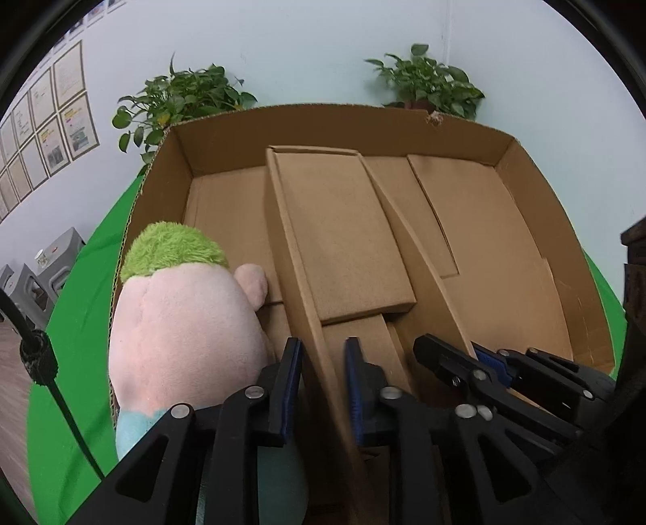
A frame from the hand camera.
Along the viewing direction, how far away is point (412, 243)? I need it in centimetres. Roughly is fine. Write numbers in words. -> Fourteen centimetres.
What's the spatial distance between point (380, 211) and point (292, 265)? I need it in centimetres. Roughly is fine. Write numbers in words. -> Seven centimetres.
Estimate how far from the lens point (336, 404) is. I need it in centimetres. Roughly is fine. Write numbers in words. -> Nine centimetres.
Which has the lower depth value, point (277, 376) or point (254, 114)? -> Point (277, 376).
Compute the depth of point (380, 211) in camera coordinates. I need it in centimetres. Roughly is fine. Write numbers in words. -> Sixteen centimetres.
